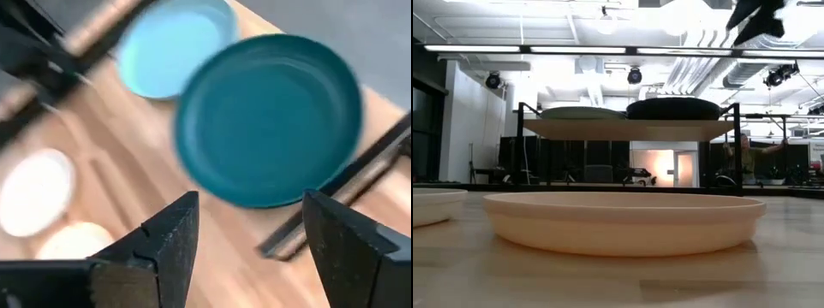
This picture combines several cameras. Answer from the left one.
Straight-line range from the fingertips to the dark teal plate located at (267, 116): 22 cm.
